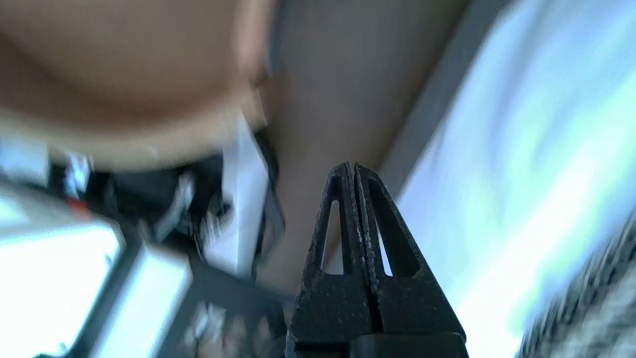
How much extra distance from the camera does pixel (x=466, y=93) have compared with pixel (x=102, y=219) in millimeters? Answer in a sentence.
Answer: Pixel (x=466, y=93) is farther by 118 millimetres.
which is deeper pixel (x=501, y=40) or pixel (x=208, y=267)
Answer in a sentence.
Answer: Pixel (x=501, y=40), it's more distant.
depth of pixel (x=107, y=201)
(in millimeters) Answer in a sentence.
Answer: It's roughly 672 millimetres from the lens.
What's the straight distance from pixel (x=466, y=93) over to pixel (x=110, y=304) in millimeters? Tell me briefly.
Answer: Close to 518 millimetres.
